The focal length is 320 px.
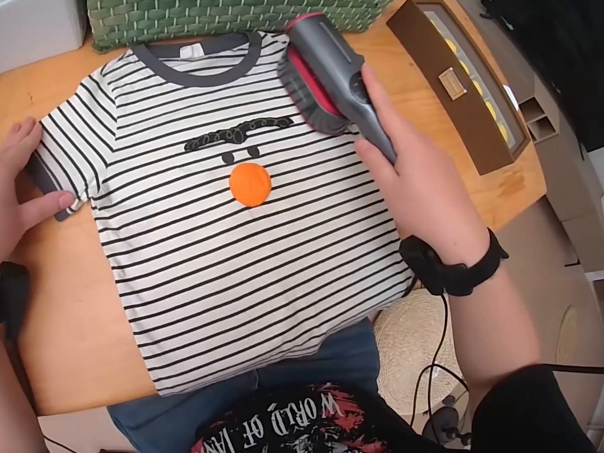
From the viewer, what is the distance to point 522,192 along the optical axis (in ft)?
1.759

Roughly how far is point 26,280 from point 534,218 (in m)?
1.891

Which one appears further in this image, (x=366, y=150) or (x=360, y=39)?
(x=360, y=39)

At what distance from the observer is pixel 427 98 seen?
17.74 inches

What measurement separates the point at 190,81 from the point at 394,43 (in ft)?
1.134

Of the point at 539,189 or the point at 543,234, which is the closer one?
the point at 539,189

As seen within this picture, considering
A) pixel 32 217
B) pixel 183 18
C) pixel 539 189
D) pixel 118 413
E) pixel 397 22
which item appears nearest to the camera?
pixel 32 217

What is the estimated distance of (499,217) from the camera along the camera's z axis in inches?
19.24

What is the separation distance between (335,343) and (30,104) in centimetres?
52.6

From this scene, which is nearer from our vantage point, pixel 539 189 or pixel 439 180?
pixel 439 180

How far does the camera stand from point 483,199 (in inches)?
18.25

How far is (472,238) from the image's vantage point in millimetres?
239

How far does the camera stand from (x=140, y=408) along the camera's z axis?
0.361 metres

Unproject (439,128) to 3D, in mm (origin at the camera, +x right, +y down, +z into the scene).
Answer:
(216, -147, 442)

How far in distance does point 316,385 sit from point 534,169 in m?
0.628

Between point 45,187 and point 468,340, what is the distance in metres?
0.458

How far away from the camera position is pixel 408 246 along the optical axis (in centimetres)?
29.8

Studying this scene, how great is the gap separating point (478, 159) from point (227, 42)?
417 millimetres

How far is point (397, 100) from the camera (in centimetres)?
43.6

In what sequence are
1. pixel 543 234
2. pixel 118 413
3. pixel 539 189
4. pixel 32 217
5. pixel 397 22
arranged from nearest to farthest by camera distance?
pixel 32 217 < pixel 118 413 < pixel 397 22 < pixel 539 189 < pixel 543 234

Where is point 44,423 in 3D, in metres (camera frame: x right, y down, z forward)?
(-0.796, 0.660, 0.607)

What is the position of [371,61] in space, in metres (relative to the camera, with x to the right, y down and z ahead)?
(0.111, -0.251, 0.434)

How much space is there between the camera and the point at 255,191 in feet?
1.003
